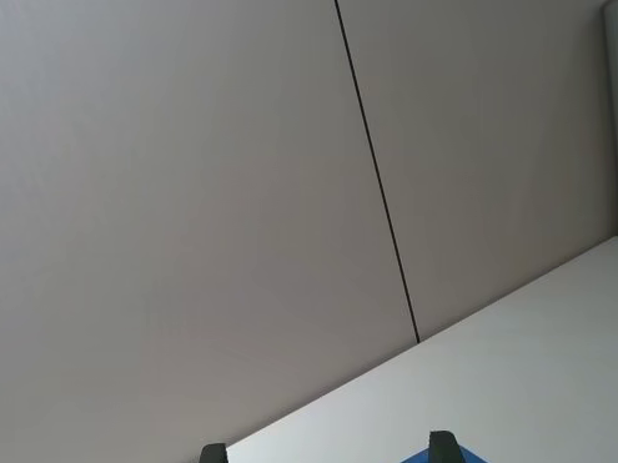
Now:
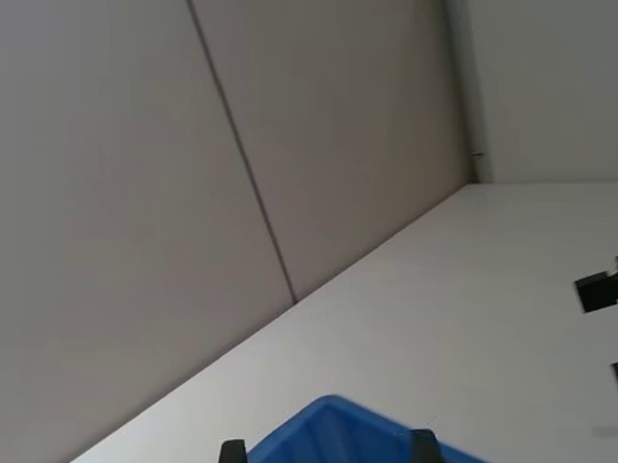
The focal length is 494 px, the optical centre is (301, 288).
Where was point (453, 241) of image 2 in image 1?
[591, 298]
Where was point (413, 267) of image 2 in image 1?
[544, 321]
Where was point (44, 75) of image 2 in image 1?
[220, 125]
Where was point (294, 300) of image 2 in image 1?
[416, 338]
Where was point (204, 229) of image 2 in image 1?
[338, 265]
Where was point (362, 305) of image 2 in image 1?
[486, 354]
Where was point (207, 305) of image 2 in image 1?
[333, 335]
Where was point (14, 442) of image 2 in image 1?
[158, 436]
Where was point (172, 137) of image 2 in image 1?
[319, 180]
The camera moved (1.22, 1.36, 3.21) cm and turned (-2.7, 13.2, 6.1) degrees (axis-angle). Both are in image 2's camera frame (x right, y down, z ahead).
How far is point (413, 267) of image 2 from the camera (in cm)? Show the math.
Same point in image 1: (544, 321)
Lens distortion: small
Corrected for the turn = (544, 321) rotated by (2.7, -13.2, -6.1) degrees = (416, 278)
Shift in y = 278 - 267 = 11 px
Pixels from centre = 278 - 288 = -10 px
Depth = (focal length * move down - pixels from centre * move ahead) / shift = (494 * 1.36 - (-10) * 3.21) / 11 = (671.84 - (-32.1)) / 11 = 703.94 / 11 = 64.0 cm
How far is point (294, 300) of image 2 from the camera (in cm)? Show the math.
Same point in image 1: (416, 338)
Lens distortion: small
Corrected for the turn = (416, 338) rotated by (2.7, -13.2, -6.1) degrees = (303, 307)
Shift in x = 303 - 294 = 9 px, too small to triangulate
Depth by eye: about 64.3 cm
